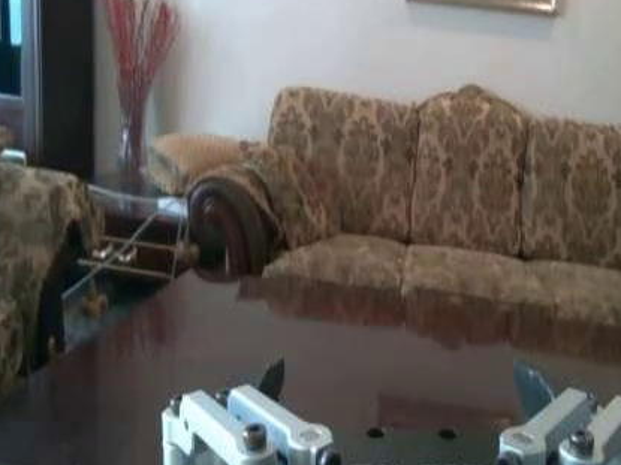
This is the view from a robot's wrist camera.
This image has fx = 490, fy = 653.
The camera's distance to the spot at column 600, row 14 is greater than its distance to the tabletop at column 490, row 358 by 123 cm.
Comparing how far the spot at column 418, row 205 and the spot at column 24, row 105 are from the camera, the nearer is the spot at column 418, row 205.
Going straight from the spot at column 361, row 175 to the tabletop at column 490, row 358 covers 136 cm.
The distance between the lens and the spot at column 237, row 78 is 282 cm.
